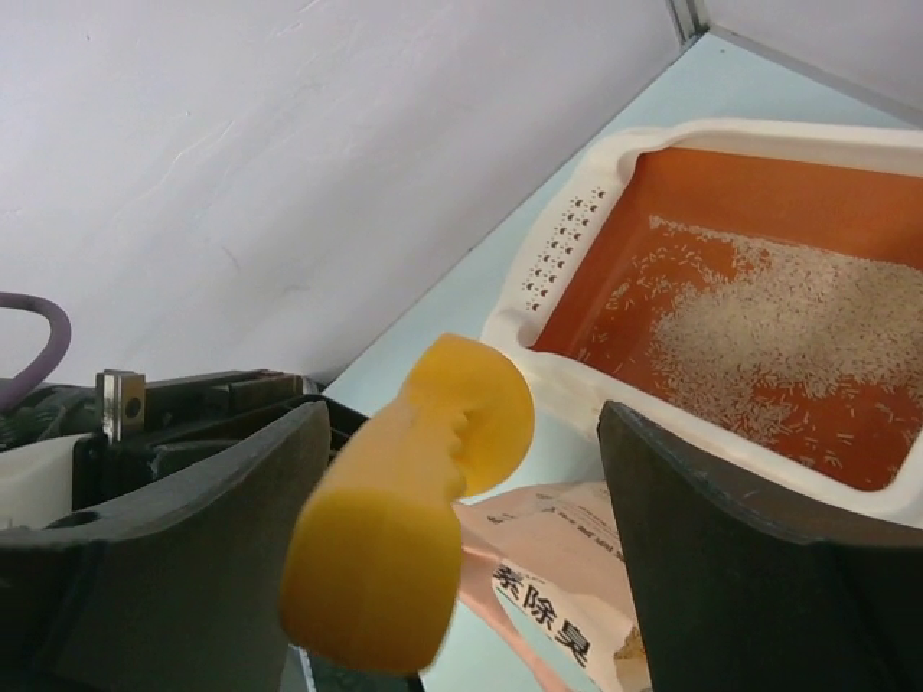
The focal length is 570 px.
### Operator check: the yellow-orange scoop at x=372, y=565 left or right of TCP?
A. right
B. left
B.

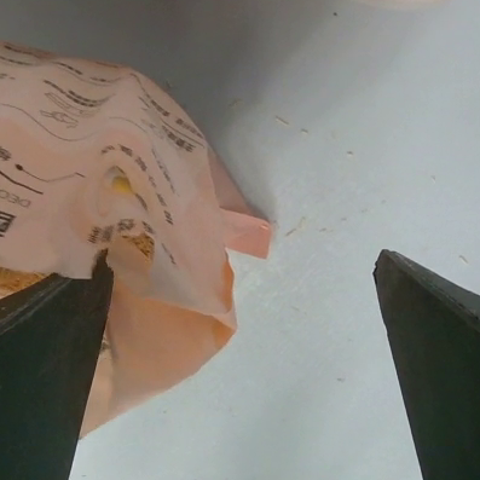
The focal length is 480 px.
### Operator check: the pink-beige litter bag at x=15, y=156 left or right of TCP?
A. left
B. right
A.

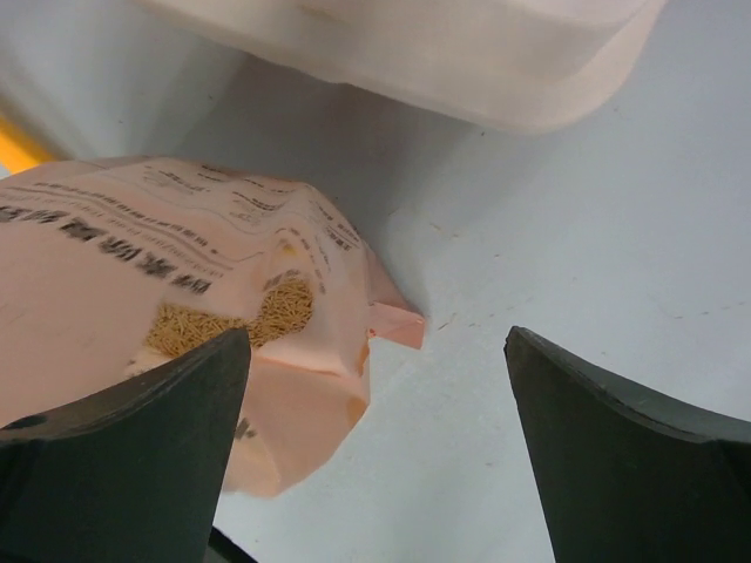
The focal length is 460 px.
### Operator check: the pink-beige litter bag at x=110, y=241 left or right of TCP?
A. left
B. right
A.

